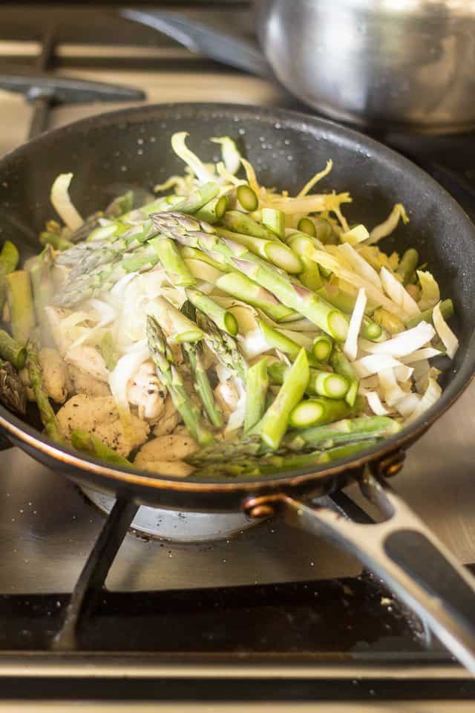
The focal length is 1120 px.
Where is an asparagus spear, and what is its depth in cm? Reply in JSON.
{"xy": [255, 271], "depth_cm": 55.5}
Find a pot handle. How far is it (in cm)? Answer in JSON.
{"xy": [204, 39], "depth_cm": 80.1}
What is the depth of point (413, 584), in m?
0.434
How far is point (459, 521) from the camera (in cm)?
54.5
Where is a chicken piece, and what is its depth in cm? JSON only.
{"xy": [102, 422], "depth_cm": 54.7}
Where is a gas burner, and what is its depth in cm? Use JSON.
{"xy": [178, 522], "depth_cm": 53.9}
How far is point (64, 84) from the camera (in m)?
0.760
